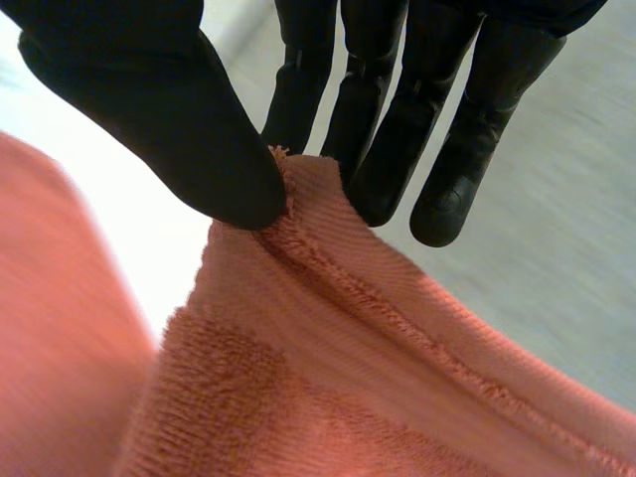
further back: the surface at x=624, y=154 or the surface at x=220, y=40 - The surface at x=220, y=40.
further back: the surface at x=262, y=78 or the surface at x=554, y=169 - The surface at x=262, y=78.
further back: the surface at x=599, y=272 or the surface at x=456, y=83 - The surface at x=456, y=83.
